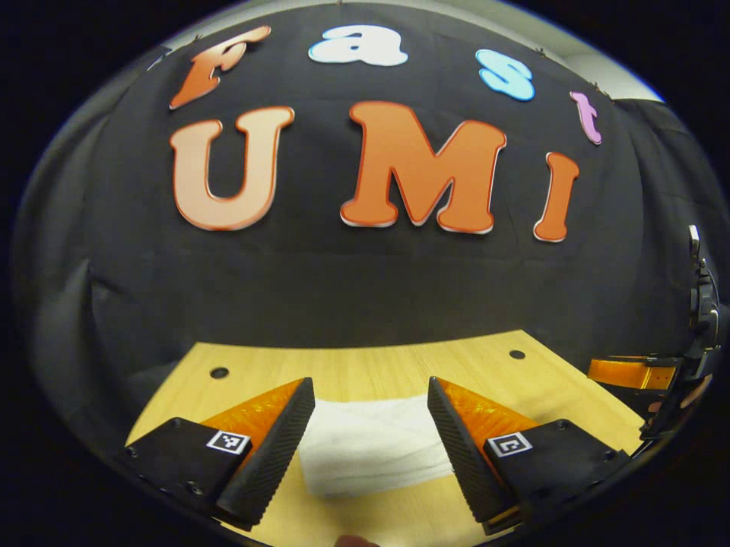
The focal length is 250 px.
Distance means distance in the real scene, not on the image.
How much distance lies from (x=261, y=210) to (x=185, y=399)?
49.9cm

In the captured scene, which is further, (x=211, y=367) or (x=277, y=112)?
(x=211, y=367)

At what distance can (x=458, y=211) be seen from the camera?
45.0 centimetres

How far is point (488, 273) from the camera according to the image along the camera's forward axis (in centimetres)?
54.0

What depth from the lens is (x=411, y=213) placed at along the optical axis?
0.455 m

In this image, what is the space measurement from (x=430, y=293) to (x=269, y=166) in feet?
1.552

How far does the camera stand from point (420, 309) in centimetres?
59.1

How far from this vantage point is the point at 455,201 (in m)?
0.441

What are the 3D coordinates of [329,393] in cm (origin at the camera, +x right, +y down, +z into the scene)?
(-7.8, 29.1, 45.8)

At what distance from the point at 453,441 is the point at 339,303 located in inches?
19.10

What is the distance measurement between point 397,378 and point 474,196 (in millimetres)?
486

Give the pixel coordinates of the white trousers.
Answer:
(373, 448)

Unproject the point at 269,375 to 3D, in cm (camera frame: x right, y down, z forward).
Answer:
(-22.8, 27.3, 49.8)

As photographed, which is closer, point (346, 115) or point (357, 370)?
point (346, 115)

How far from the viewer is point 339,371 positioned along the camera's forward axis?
53.9cm

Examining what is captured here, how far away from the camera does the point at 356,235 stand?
494mm

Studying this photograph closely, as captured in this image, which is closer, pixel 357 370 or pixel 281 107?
pixel 281 107

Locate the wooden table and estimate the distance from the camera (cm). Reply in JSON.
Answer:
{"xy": [381, 365], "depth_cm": 56.4}

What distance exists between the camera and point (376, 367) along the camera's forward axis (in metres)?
0.560
